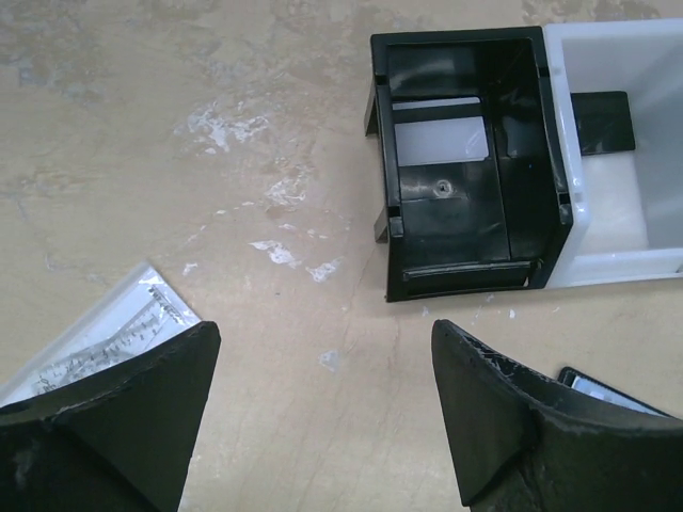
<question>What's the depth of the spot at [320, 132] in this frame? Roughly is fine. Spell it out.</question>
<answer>thirty-five centimetres</answer>
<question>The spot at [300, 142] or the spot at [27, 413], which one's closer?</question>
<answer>the spot at [27, 413]</answer>
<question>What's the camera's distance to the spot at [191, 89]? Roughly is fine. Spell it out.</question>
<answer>thirty-five centimetres</answer>
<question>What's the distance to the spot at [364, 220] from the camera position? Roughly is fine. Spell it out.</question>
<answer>thirty-four centimetres</answer>
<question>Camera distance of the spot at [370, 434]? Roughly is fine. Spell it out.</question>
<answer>thirty-two centimetres</answer>
